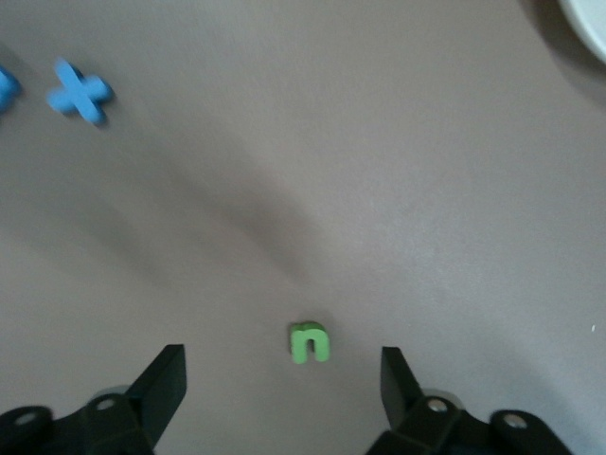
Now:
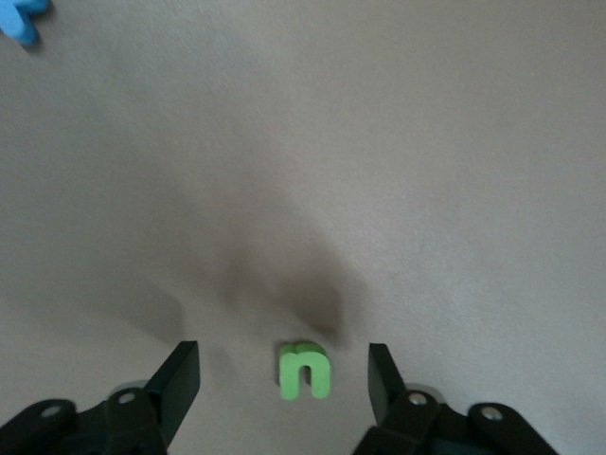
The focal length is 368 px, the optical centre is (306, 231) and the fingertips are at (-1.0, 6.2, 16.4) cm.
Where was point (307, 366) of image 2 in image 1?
[311, 339]
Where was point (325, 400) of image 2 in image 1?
[326, 363]
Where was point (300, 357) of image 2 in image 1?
[306, 333]
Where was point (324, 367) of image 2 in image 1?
[324, 339]
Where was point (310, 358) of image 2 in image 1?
[313, 334]
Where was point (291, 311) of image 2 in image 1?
[297, 298]
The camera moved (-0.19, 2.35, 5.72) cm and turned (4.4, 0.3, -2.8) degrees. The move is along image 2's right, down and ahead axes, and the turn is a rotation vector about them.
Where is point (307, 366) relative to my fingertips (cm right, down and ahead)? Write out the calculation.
Match in image 1: (311, 339)
Lens distortion: small
Without the rotation = (311, 339) rotated by (-4.4, -0.3, 2.8) degrees = (303, 371)
Parallax in y = 371 − 366 = 5 px, too small to triangulate
Depth ≈ 17.4 cm
Right of the camera = (x − centre x) × depth ÷ focal length = (307 − 306) × 17.4 ÷ 368 = 0.0 cm
Down from the camera = (y − centre y) × depth ÷ focal length = (366 − 231) × 17.4 ÷ 368 = 6.4 cm
From the fingertips = (right, down, depth) − fingertips = (0.0, 6.4, 17.4) − (-1.0, 6.2, 16.4) = (1.0, 0.2, 1.0) cm
Between the fingers? maybe
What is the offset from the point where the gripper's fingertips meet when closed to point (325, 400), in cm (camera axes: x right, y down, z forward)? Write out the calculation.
Match in image 1: (326, 363)
Lens distortion: small
Without the rotation = (326, 363) rotated by (-4.4, -0.3, 2.8) degrees = (317, 397)
Parallax in x = 317 − 325 = -8 px, too small to triangulate
Depth ≈ 17.7 cm
Right of the camera = (x − centre x) × depth ÷ focal length = (325 − 306) × 17.7 ÷ 368 = 0.9 cm
Down from the camera = (y − centre y) × depth ÷ focal length = (400 − 231) × 17.7 ÷ 368 = 8.1 cm
From the fingertips = (right, down, depth) − fingertips = (0.9, 8.1, 17.7) − (-1.0, 6.2, 16.4) = (1.9, 1.9, 1.3) cm
Between the fingers? no
